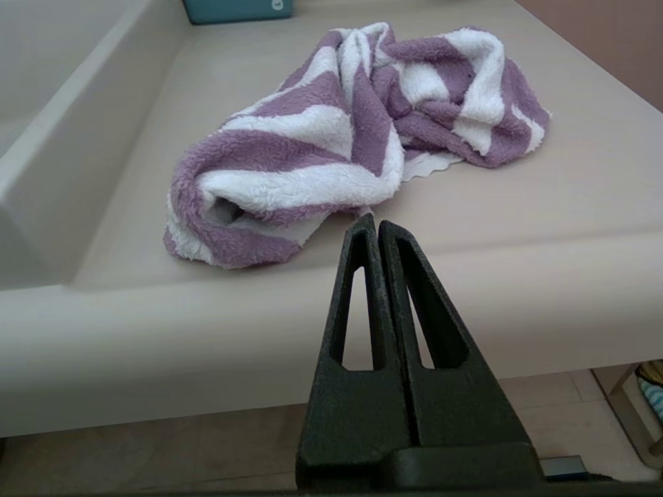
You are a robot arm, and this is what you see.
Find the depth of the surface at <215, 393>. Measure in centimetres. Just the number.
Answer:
22.5
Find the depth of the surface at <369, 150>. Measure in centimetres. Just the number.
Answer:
23.7
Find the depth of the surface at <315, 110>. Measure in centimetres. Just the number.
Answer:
20.7
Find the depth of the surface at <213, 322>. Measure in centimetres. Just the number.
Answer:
20.8
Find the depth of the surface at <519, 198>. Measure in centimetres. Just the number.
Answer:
24.9
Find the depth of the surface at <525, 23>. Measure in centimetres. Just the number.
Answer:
41.5
